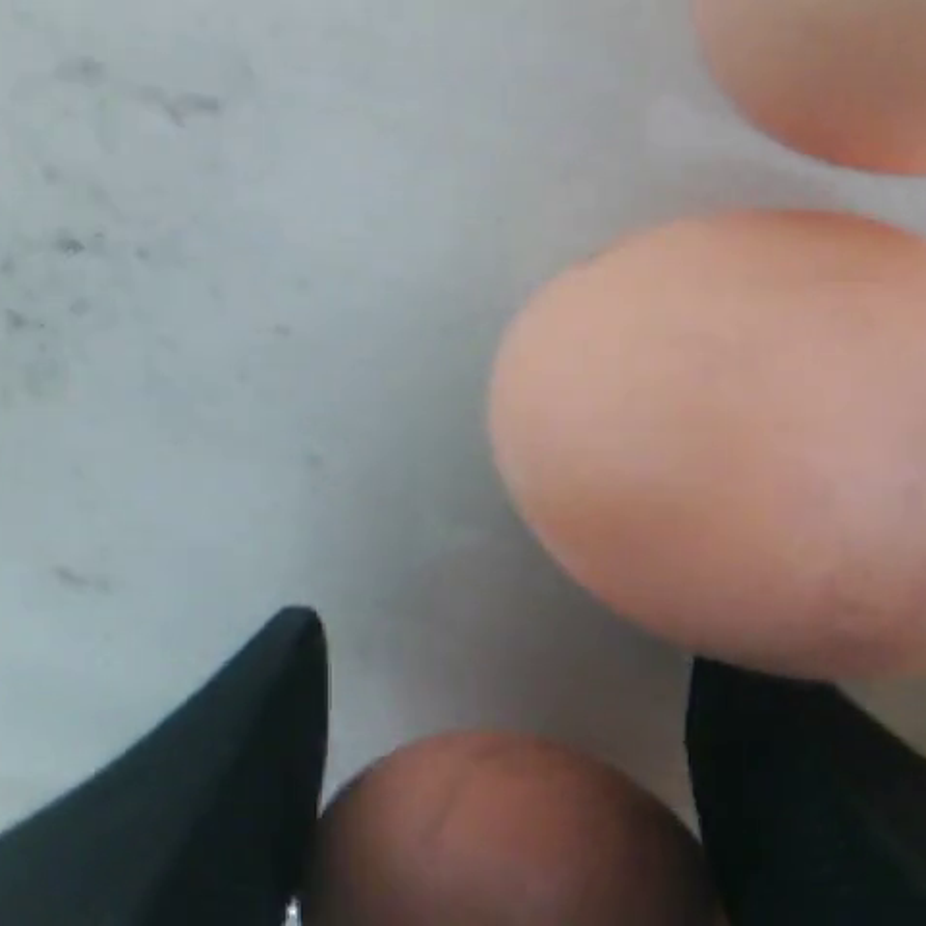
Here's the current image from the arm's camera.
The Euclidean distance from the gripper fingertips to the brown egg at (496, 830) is 2.9 cm.
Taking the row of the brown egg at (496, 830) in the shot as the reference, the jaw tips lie above it.
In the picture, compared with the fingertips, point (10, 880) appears lower.
